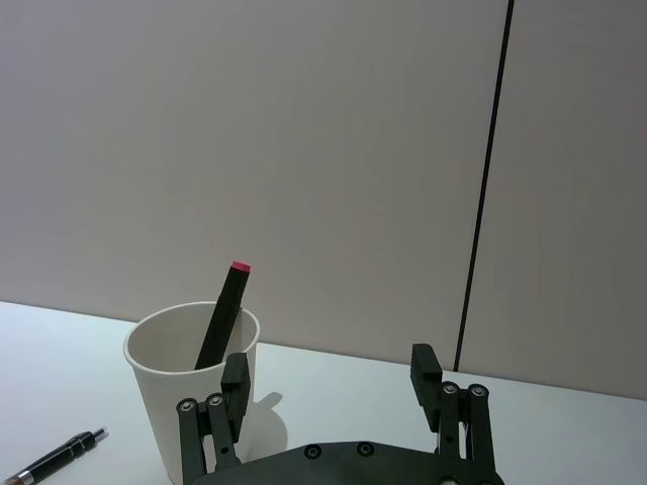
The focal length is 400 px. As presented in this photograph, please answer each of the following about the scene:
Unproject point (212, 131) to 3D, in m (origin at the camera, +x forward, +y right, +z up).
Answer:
(0.388, -0.106, 0.109)

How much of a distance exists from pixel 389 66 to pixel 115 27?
0.856ft

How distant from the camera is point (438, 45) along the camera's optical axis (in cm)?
31.9

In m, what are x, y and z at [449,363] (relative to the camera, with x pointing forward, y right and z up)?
(0.421, 0.136, -0.128)

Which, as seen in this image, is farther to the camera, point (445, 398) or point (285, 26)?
point (285, 26)

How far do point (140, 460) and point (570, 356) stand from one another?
402mm

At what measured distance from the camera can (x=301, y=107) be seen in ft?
1.185

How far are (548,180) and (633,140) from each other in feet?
0.212

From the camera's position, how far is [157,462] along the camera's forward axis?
0.316 meters

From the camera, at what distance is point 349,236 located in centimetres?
39.6

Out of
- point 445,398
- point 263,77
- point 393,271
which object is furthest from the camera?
point 393,271

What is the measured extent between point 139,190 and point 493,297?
1.260 feet

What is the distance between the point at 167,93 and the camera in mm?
385

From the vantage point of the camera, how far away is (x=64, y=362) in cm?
42.4

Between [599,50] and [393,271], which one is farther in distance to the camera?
[393,271]

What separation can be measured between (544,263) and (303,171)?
9.37 inches

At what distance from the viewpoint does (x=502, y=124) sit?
329mm

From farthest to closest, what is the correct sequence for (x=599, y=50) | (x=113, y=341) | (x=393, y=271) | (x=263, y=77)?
1. (x=113, y=341)
2. (x=393, y=271)
3. (x=263, y=77)
4. (x=599, y=50)

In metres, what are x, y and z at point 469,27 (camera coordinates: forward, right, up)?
(0.310, 0.117, 0.169)

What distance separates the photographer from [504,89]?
31.9 centimetres

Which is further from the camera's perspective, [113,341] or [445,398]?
[113,341]

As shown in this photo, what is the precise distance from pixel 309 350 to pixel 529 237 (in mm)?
257

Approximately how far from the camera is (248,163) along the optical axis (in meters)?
0.392
